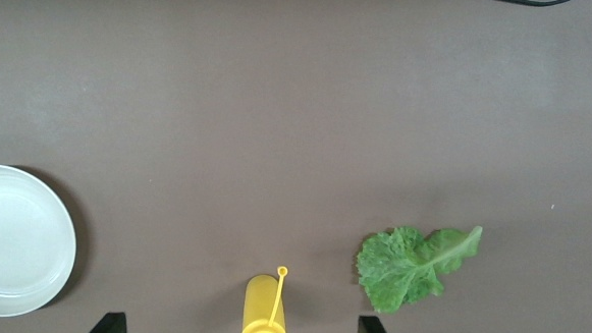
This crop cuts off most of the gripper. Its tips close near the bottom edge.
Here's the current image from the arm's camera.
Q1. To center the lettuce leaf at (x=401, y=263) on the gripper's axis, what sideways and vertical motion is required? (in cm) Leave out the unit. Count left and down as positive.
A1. (-18.9, 9.3)

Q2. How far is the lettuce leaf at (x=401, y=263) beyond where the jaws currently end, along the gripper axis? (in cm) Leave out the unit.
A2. 35.4

